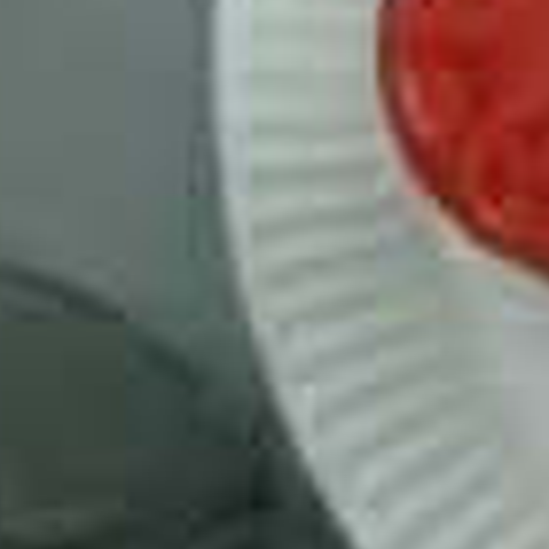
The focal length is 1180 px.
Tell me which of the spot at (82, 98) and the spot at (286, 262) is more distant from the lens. The spot at (82, 98).
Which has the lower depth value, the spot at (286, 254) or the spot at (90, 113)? The spot at (286, 254).
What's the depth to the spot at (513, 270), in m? 0.21 meters.
